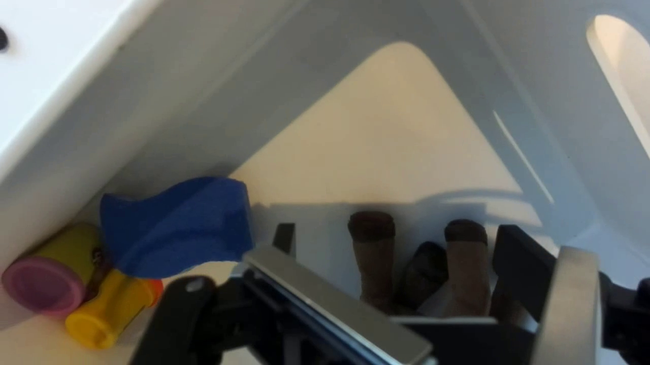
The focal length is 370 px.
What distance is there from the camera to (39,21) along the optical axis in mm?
237

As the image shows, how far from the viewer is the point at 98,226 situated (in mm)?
302

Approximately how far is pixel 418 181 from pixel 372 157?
0.127 ft

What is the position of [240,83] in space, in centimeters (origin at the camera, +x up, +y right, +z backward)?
(6.9, -5.9, -25.5)

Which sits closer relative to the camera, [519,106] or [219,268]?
[519,106]

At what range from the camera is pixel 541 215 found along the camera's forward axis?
282 millimetres

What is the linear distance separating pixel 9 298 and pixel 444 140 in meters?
0.33

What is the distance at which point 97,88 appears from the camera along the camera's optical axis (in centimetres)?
11.1

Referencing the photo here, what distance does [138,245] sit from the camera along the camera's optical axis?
29.8 cm

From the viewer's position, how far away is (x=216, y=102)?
0.857 ft

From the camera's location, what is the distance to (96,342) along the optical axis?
0.28 metres

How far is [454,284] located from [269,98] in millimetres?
184

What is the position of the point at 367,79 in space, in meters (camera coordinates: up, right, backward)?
(0.070, 0.027, -0.249)

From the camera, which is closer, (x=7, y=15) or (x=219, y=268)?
(x=7, y=15)

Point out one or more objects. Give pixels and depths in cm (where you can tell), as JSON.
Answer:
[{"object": "blue block", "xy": [177, 228], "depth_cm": 29.5}, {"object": "brown toy", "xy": [373, 269], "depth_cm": 26.8}, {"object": "white basket", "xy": [177, 102]}, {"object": "slimmer yellow bottle", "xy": [109, 306], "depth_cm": 28.2}, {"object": "yellow tub", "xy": [46, 284], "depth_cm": 26.1}]

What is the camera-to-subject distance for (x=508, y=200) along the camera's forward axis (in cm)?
27.9

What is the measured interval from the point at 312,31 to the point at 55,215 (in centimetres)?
19.8

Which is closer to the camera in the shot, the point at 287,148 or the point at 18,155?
the point at 18,155
